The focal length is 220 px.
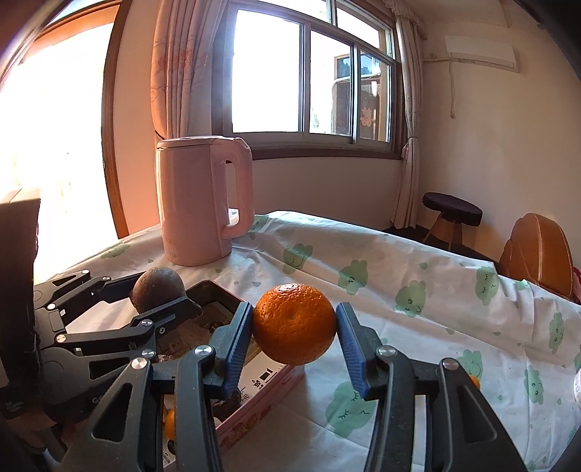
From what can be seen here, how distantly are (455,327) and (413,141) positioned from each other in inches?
83.92

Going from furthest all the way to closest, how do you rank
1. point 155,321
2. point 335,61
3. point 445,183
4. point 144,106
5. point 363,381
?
1. point 445,183
2. point 335,61
3. point 144,106
4. point 155,321
5. point 363,381

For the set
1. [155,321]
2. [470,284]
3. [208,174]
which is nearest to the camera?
[155,321]

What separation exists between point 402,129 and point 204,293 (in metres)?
2.292

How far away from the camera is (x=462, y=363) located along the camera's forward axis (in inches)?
7.10

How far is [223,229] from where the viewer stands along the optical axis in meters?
0.370

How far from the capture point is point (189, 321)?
24.3 cm

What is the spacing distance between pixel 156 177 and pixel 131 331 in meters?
0.312

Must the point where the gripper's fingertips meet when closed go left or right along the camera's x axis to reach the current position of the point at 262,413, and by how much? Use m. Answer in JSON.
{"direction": "left", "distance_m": 0.026}

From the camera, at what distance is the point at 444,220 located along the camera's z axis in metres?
1.611

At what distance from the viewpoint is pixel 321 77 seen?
122.0 cm

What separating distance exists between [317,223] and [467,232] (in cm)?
225.9

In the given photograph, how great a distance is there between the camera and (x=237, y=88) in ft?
3.152

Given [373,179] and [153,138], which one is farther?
[373,179]

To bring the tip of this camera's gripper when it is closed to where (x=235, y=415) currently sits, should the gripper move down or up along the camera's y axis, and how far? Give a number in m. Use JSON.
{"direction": "down", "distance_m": 0.076}

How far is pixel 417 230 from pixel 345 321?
2395 mm

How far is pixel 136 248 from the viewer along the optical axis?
1.205 ft

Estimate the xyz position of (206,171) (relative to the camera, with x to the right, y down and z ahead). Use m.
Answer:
(-0.134, -0.122, 0.310)

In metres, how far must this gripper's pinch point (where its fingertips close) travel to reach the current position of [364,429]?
0.132

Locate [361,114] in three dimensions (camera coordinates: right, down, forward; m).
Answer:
(0.574, -1.140, 1.554)

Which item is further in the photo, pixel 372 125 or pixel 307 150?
pixel 372 125

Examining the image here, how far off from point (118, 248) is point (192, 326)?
0.891 ft

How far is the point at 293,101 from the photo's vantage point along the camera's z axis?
1.196 m

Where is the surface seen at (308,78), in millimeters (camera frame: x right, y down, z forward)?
(102, -1113, 1126)

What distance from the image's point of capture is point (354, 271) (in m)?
0.322

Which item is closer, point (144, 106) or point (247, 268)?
point (247, 268)

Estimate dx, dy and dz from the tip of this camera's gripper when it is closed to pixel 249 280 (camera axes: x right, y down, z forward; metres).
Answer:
(-0.066, 0.010, 0.199)
